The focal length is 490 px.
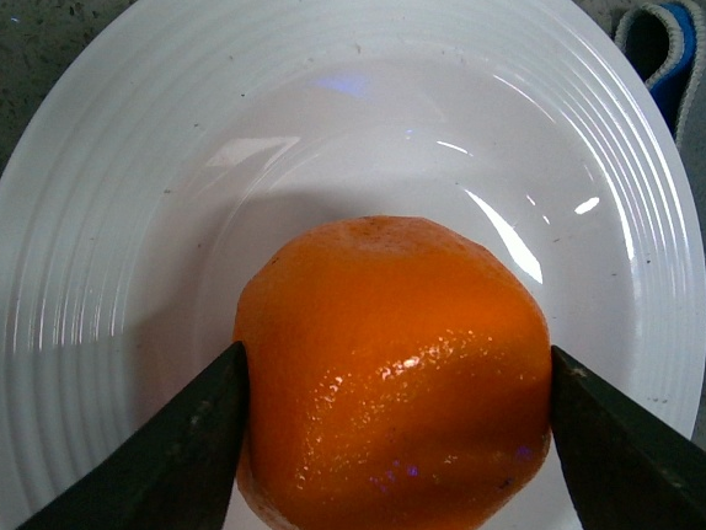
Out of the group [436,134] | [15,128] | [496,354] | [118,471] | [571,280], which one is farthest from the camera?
[571,280]

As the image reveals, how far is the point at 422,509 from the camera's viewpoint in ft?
0.279

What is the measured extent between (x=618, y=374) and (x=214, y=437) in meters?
0.141

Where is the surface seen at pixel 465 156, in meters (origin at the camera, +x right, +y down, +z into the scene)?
(0.035, -0.033, 0.153)

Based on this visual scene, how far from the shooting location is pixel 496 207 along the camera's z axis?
162 millimetres

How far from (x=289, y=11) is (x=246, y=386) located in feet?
0.280

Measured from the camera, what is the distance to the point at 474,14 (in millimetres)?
132

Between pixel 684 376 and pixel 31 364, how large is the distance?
0.191 m

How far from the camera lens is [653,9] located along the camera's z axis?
0.180 meters

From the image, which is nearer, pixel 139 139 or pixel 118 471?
pixel 118 471

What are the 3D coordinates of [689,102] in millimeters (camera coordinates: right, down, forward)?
(124, -60, 182)

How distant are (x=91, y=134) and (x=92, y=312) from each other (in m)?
0.036

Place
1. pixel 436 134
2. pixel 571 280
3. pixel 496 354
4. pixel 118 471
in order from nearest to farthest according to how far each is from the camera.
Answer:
pixel 118 471 → pixel 496 354 → pixel 436 134 → pixel 571 280

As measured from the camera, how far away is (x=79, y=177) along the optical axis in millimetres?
96

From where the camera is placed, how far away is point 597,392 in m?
0.085

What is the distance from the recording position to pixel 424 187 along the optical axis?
151mm

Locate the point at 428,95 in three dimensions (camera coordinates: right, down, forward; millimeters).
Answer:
(21, -48, 139)

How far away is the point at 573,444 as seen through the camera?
9.0cm

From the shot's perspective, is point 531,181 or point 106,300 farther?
point 531,181

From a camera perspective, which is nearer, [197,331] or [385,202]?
[197,331]

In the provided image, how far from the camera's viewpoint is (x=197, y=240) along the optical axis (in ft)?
0.385

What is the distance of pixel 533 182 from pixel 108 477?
0.467ft

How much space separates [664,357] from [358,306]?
0.440 ft
